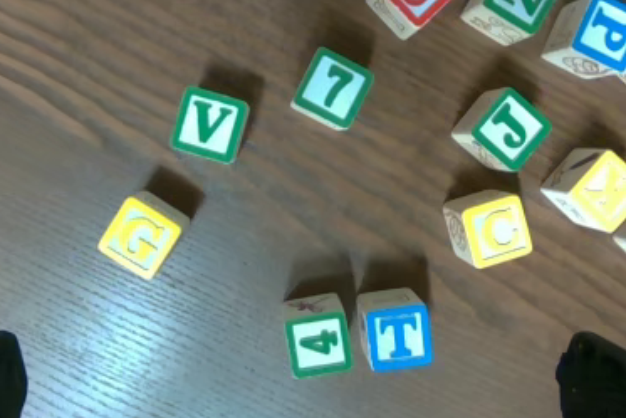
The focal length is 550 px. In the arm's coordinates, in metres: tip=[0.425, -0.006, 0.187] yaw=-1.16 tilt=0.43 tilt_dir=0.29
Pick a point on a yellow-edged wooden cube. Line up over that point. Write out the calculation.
Yellow-edged wooden cube: pixel (594, 187)
Spot straight below the gripper: (264, 224)
Error right in the picture ≈ 0.159 m
Error up in the picture ≈ 0.022 m
Picture right, in the arm's axes = (cos(yaw), sin(yaw)) = (cos(-1.16), sin(-1.16)) = (0.399, -0.917)
Picture up, in the arm's axes = (-sin(yaw), cos(yaw)) = (0.917, 0.399)
Move = error right × picture right + error up × picture up = 0.159 × (0.399, -0.917) + 0.022 × (0.917, 0.399) = (0.084, -0.137) m
Target = tip + move = (0.425, -0.006) + (0.084, -0.137) = (0.509, -0.143) m
Length of the move = √(0.084² + (-0.137)²) = 0.161 m
Lined up already (within 0.02 m)? 0.161 ≥ 0.02, so no
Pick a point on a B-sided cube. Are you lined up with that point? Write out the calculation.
B-sided cube: pixel (502, 130)
Spot straight below the gripper: (264, 224)
Error right in the picture ≈ 0.112 m
Error up in the picture ≈ 0.049 m
Picture right, in the arm's axes = (cos(yaw), sin(yaw)) = (cos(-1.16), sin(-1.16)) = (0.399, -0.917)
Picture up, in the arm's axes = (-sin(yaw), cos(yaw)) = (0.917, 0.399)
Move = error right × picture right + error up × picture up = 0.112 × (0.399, -0.917) + 0.049 × (0.917, 0.399) = (0.090, -0.083) m
Target = tip + move = (0.425, -0.006) + (0.090, -0.083) = (0.515, -0.089) m
Length of the move = √(0.090² + (-0.083)²) = 0.122 m
Lined up (within 0.02 m)? 0.122 ≥ 0.02, so no
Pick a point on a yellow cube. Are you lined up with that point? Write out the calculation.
Yellow cube: pixel (146, 227)
Spot straight below the gripper: (264, 224)
Error right in the picture ≈ -0.056 m
Error up in the picture ≈ 0.002 m
Picture right, in the arm's axes = (cos(yaw), sin(yaw)) = (cos(-1.16), sin(-1.16)) = (0.399, -0.917)
Picture up, in the arm's axes = (-sin(yaw), cos(yaw)) = (0.917, 0.399)
Move = error right × picture right + error up × picture up = -0.056 × (0.399, -0.917) + 0.002 × (0.917, 0.399) = (-0.021, 0.052) m
Target = tip + move = (0.425, -0.006) + (-0.021, 0.052) = (0.404, 0.046) m
Length of the move = √((-0.021)² + 0.052²) = 0.056 m
Lined up (within 0.02 m)? 0.056 ≥ 0.02, so no
